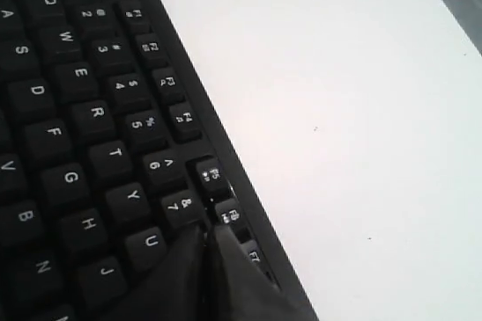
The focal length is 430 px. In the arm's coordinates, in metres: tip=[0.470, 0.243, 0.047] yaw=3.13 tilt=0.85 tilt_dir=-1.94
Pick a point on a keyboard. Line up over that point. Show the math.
Keyboard: pixel (75, 145)
Going straight down, the gripper lands at: (139, 302)
Error right in the picture ≈ -0.035 m
Error up in the picture ≈ 0.054 m
Picture right, in the arm's axes = (cos(yaw), sin(yaw)) = (cos(3.13), sin(3.13)) = (-1.000, 0.012)
Picture up, in the arm's axes = (-sin(yaw), cos(yaw)) = (-0.012, -1.000)
Move = error right × picture right + error up × picture up = -0.035 × (-1.000, 0.012) + 0.054 × (-0.012, -1.000) = (0.034, -0.054) m
Target = tip + move = (0.470, 0.243) + (0.034, -0.054) = (0.504, 0.189) m
Length of the move = √(0.034² + (-0.054)²) = 0.064 m
Lined up before the move (within 0.02 m)? 0.064 ≥ 0.02, so no
